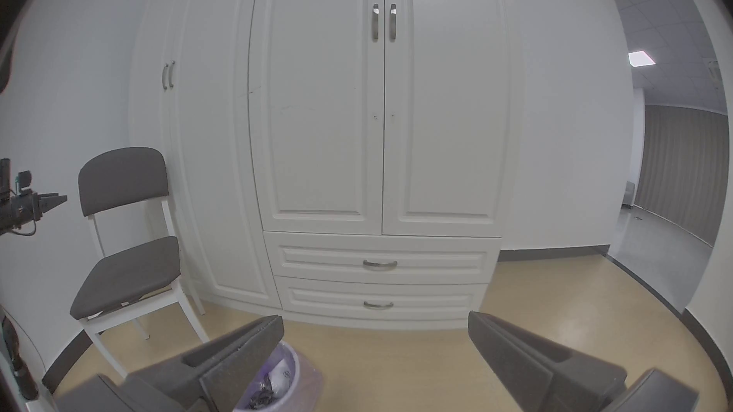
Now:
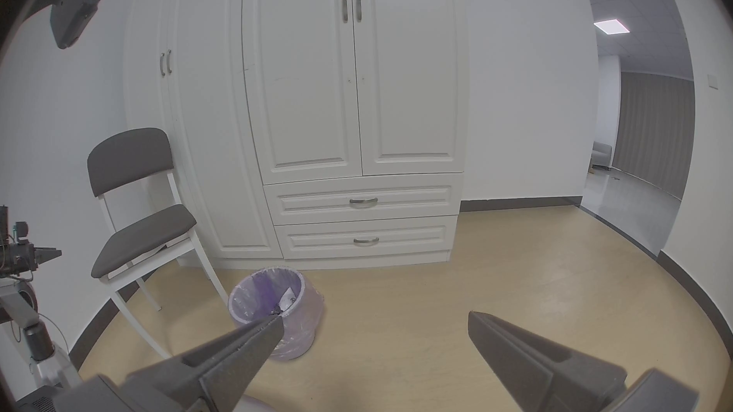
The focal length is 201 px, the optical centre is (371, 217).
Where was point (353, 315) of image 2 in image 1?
[355, 391]
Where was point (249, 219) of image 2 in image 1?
[247, 264]
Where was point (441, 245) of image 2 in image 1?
[464, 313]
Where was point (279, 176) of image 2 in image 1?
[282, 224]
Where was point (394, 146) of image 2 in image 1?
[424, 202]
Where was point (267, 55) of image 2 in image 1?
[276, 76]
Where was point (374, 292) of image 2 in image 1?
[383, 363]
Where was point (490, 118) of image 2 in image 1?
[525, 161]
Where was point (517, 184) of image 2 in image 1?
[547, 233]
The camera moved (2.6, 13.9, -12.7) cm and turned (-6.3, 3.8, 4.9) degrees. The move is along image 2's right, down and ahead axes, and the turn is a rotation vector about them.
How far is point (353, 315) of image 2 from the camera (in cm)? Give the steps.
Match in image 1: (355, 391)
Lens distortion: too large to triangulate
Estimated depth ≈ 70.6 cm
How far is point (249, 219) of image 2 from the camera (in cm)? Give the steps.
Match in image 1: (247, 264)
Lens distortion: too large to triangulate
Estimated depth ≈ 80.3 cm
